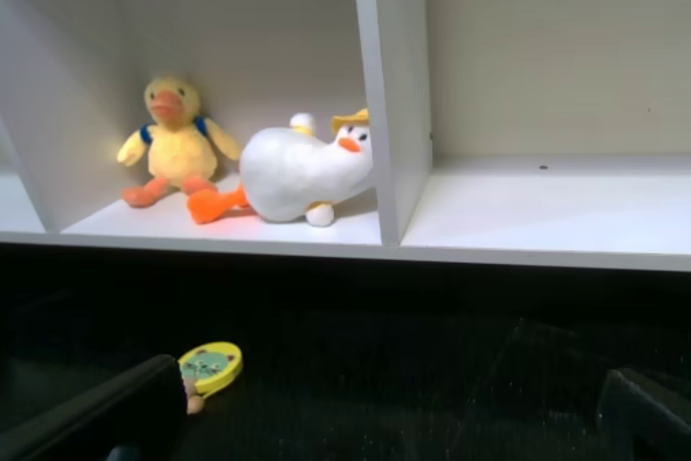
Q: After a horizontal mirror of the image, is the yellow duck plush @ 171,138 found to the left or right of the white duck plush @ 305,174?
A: right
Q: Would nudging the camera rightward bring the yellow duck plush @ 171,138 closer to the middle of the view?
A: no
